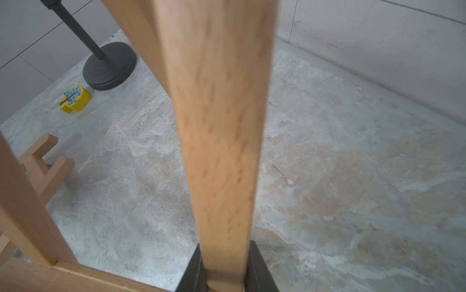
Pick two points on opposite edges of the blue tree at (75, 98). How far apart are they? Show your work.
Actual size ≈ 6.0 cm
Edge pixels: (64, 111), (84, 88)
Apparent size = sqrt((84 - 64)^2 + (111 - 88)^2) = 30 px
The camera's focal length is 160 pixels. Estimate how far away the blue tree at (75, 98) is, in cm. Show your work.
Depth = focal length * actual size / apparent size = 160 * 6.0 / 30 = 32.0 cm
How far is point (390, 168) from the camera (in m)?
0.199
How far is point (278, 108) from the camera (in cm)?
25.6
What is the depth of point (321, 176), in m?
0.208
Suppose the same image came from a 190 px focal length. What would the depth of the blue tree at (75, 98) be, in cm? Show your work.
Depth = focal length * actual size / apparent size = 190 * 6.0 / 30 = 38.0 cm
